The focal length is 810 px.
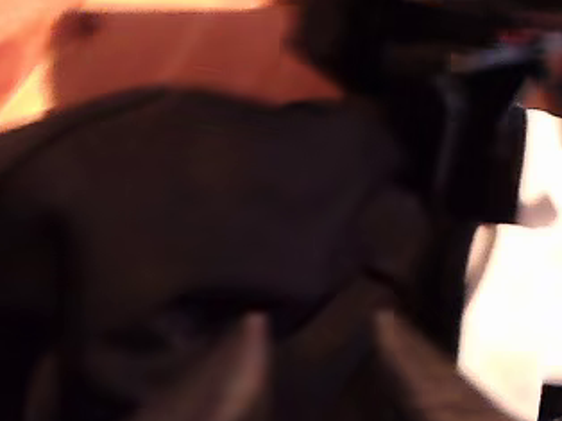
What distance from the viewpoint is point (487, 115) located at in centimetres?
25.8

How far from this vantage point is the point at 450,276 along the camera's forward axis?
25.5cm

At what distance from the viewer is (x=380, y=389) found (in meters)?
0.120

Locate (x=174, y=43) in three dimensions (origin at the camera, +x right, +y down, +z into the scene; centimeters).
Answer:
(-4.9, -7.7, 37.0)

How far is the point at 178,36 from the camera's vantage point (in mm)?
372

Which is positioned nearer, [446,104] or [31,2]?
[446,104]

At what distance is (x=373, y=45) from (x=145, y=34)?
0.145 metres

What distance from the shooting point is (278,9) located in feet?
1.270

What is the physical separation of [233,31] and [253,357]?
283 millimetres

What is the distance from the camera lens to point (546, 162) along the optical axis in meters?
0.266

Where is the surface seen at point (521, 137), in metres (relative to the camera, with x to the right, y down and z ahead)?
(0.079, -0.024, 0.263)

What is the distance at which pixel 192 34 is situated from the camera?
373mm

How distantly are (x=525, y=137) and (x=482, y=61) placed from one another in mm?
38

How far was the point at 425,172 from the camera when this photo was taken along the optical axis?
269 mm

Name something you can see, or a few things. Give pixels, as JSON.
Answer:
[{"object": "shorts", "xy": [154, 240]}]

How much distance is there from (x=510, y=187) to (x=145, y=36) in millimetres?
187
